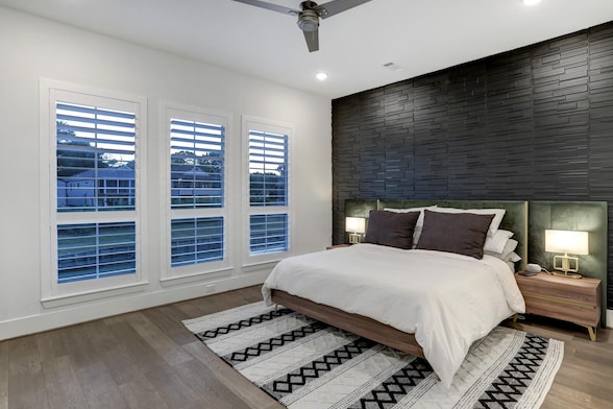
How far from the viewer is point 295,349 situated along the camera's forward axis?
278cm

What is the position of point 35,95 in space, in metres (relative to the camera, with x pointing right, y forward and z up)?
(-2.46, 3.13, 0.99)

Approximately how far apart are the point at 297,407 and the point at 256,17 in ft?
10.2

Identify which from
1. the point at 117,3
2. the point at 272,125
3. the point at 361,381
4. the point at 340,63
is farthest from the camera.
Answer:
the point at 272,125

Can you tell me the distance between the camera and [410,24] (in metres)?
3.15

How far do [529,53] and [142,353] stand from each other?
475cm

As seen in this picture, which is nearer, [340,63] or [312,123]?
[340,63]

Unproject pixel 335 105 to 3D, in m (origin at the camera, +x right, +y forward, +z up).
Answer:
(0.50, 5.75, 1.69)

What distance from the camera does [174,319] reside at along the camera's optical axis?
3480 mm

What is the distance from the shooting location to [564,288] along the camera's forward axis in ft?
9.76

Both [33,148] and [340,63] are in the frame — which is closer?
[33,148]

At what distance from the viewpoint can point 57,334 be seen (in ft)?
10.4

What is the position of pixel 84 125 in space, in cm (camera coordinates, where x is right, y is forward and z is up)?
(-216, 335, 77)

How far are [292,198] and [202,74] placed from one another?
208 cm

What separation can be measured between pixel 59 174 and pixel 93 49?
130 centimetres

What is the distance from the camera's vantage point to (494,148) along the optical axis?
384 centimetres

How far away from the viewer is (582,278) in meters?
3.14

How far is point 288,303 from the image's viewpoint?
342 centimetres

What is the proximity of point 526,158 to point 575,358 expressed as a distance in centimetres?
202

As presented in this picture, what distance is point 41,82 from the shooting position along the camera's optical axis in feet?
10.3

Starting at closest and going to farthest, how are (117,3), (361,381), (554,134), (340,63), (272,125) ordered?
(361,381) < (117,3) < (554,134) < (340,63) < (272,125)

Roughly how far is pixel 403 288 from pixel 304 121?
11.6ft

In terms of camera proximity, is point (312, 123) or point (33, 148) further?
point (312, 123)
